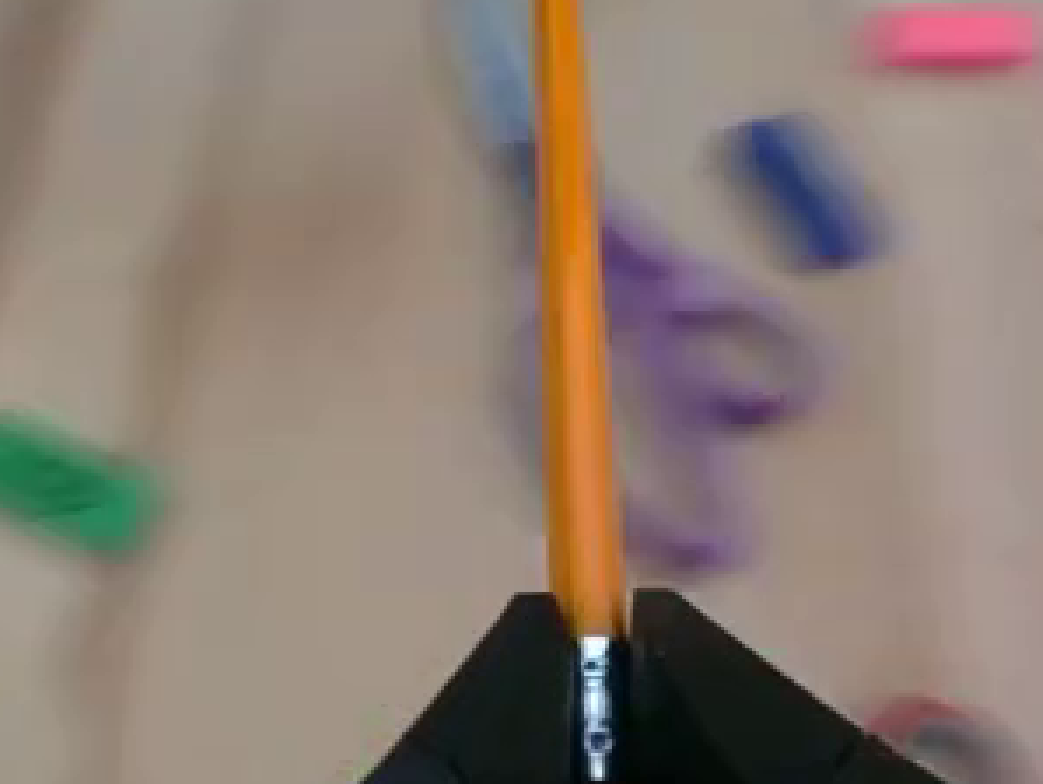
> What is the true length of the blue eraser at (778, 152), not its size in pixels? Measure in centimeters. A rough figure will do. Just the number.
5
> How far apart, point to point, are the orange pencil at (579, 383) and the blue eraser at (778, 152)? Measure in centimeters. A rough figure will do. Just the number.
23
